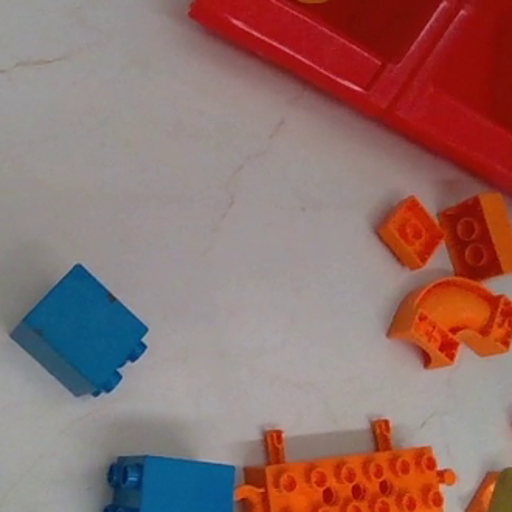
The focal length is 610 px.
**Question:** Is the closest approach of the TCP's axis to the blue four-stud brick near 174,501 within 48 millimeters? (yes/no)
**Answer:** no

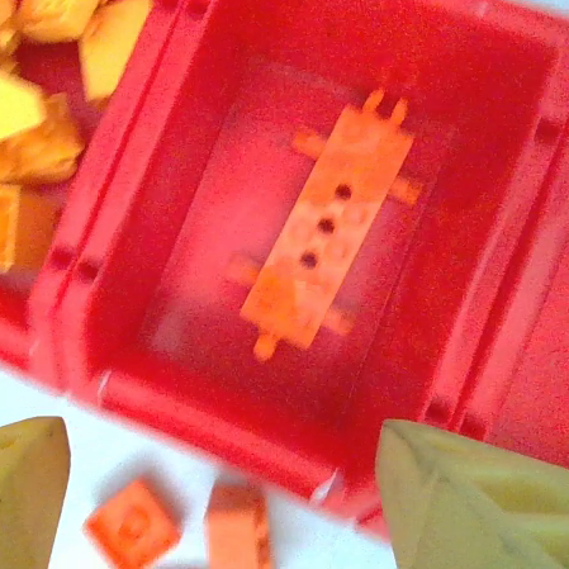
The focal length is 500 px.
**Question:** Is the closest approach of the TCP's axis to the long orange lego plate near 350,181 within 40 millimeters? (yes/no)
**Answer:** no

